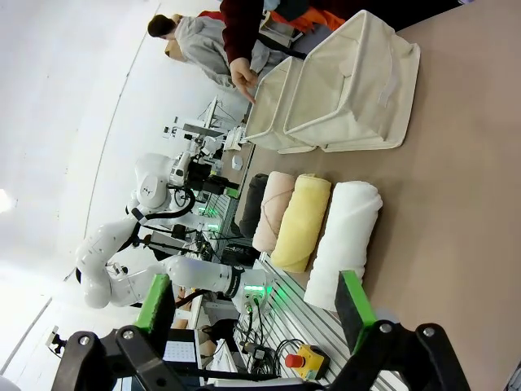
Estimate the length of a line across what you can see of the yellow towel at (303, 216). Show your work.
True size ≈ 20.9 cm
Opposite edges: (287, 271), (316, 177)
Size in pixels = √((316 - 287)² + (271 - 177)²) = 98 px
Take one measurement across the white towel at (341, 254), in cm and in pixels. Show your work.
True size ≈ 20.9 cm
Opposite edges: (327, 308), (362, 181)
Size in pixels = √((362 - 327)² + (308 - 181)²) = 132 px
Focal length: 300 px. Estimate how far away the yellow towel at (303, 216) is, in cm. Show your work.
Distance from the camera = focal length · true size / size in pixels = 300 · 20.9 / 98 = 64.0 cm
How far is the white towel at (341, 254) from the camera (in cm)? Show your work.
Distance from the camera = focal length · true size / size in pixels = 300 · 20.9 / 132 = 47.5 cm
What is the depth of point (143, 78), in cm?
415.7
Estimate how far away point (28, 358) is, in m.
2.09
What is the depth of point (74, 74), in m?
3.69
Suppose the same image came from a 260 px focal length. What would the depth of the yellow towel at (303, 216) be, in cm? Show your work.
Distance from the camera = focal length · true size / size in pixels = 260 · 20.9 / 98 = 55.4 cm
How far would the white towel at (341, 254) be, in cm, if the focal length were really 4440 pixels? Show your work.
Distance from the camera = focal length · true size / size in pixels = 4440 · 20.9 / 132 = 703.0 cm
